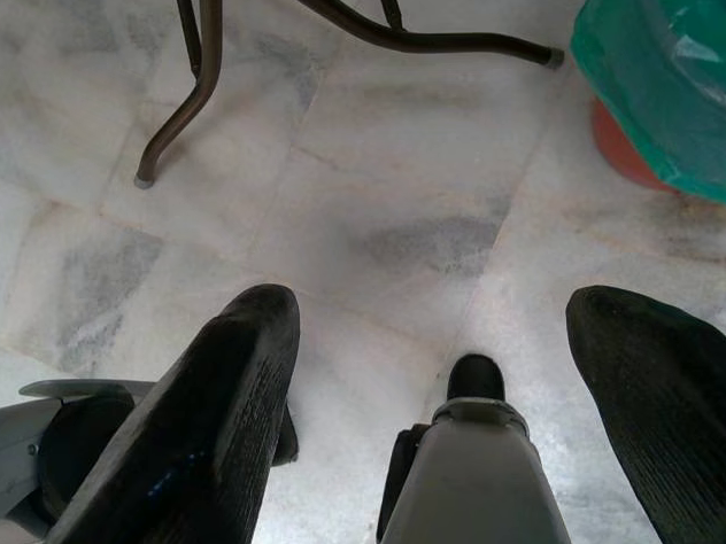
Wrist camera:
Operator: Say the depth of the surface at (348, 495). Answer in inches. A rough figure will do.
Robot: 24 in
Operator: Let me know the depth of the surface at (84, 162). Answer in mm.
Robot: 783 mm
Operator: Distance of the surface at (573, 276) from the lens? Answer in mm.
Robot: 595 mm
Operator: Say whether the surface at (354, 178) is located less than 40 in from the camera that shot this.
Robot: yes
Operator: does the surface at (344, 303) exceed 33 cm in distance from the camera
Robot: yes
